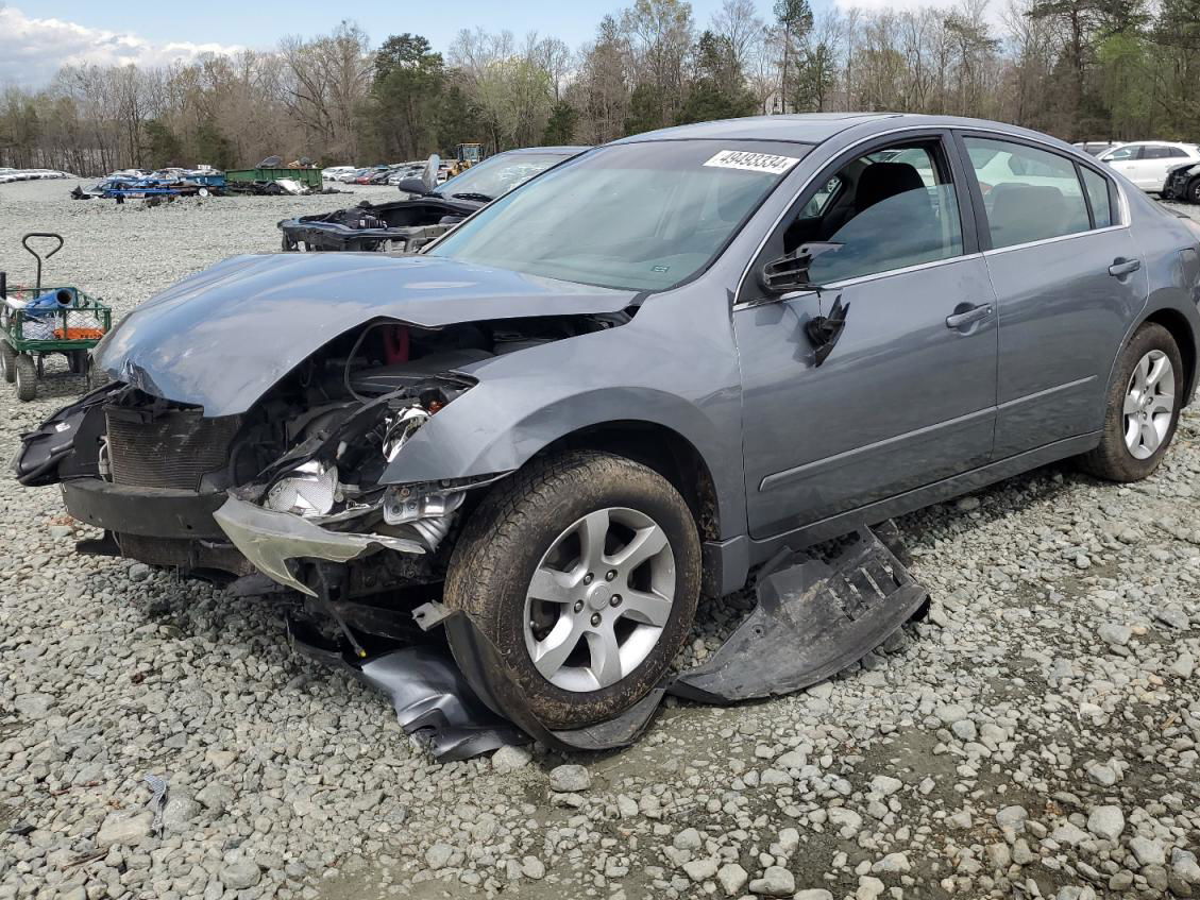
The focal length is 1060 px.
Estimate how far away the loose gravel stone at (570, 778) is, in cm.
287.3
